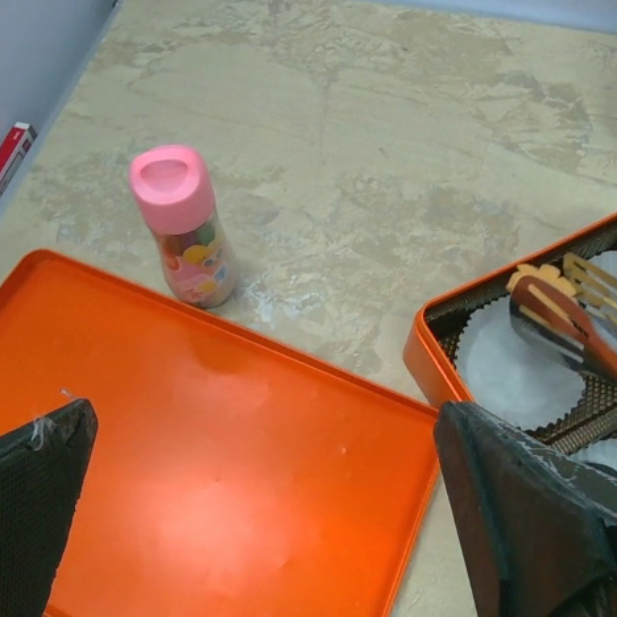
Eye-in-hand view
In the photo, the pink-capped bottle appears, relative to the orange lid, more to the left.
Along the image's vertical axis, the pink-capped bottle is displaced from the orange lid in this direction: up.
